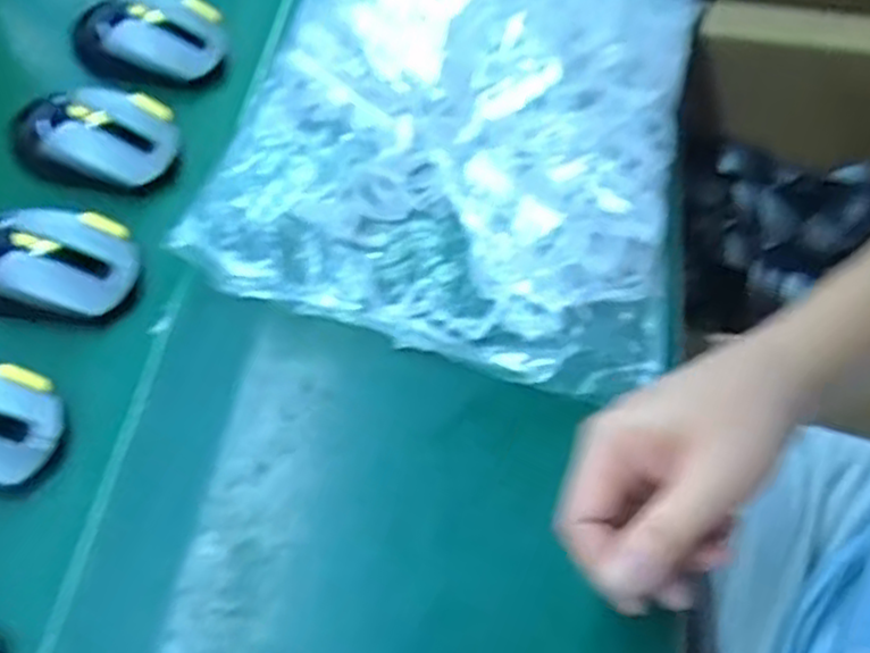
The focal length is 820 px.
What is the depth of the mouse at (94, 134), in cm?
55.2
